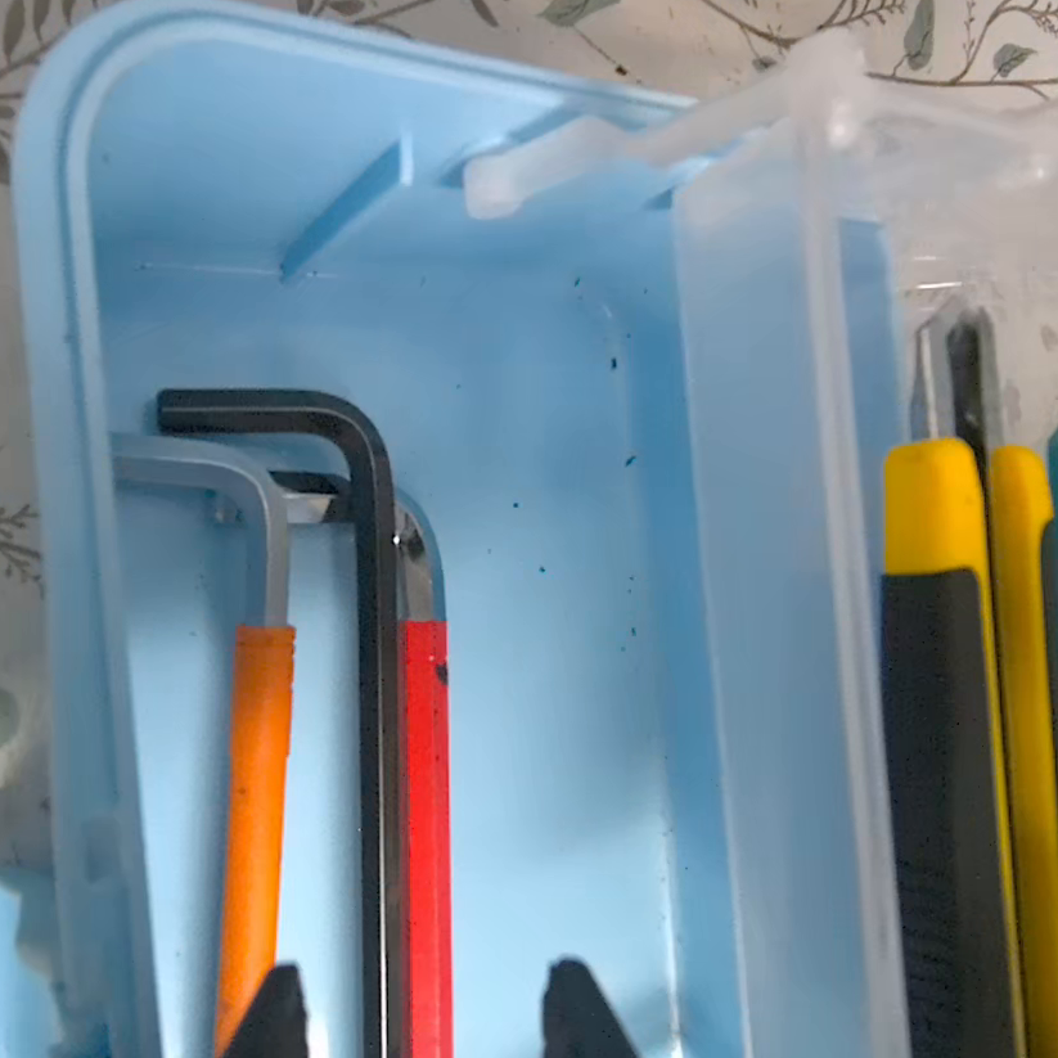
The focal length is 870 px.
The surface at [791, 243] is 10.8 cm above the tabletop.
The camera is 17.5 cm above the tabletop.
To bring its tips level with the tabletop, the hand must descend 9.0 cm.
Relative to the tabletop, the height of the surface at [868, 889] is 11.0 cm.
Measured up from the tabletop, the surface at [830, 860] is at 10.6 cm.
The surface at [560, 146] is 7.3 cm above the tabletop.
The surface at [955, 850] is 10.0 cm above the tabletop.
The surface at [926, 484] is 9.6 cm above the tabletop.
